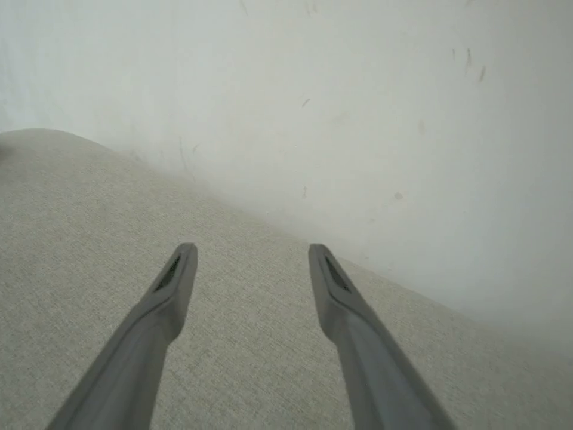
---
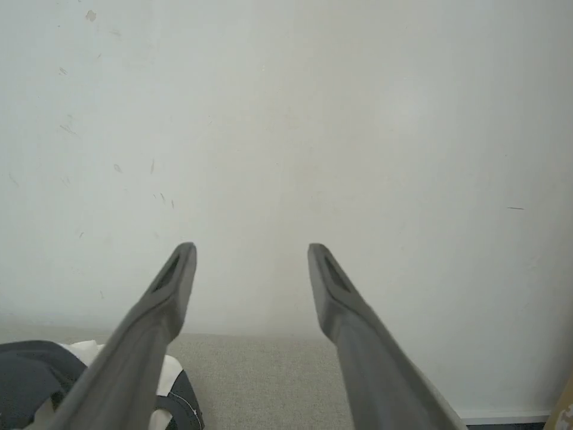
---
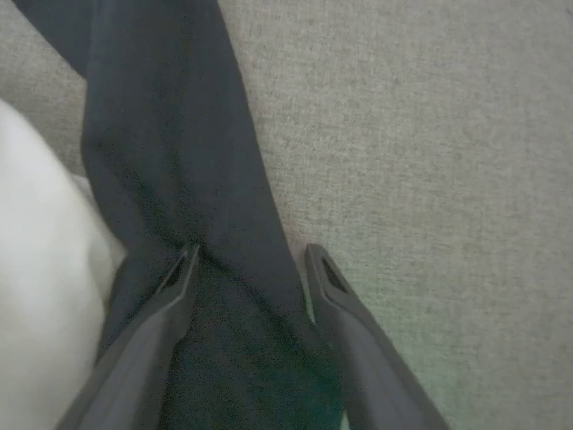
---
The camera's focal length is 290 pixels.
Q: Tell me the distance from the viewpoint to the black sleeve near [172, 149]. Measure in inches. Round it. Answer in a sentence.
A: As far as I can tell, the black sleeve near [172, 149] is 4 in from the camera.
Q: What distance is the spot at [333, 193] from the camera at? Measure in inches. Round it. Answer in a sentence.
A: The spot at [333, 193] appears at a camera distance of 4 in.
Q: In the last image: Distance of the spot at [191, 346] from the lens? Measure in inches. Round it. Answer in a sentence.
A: Along the camera's viewing axis, the spot at [191, 346] is 3 in out.
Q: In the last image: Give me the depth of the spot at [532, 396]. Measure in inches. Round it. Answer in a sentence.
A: As far as I can tell, the spot at [532, 396] is 4 in from the camera.
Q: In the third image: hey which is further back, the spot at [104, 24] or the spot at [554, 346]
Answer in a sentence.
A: When the spot at [104, 24] and the spot at [554, 346] are compared by camera distance, the farther is the spot at [554, 346].
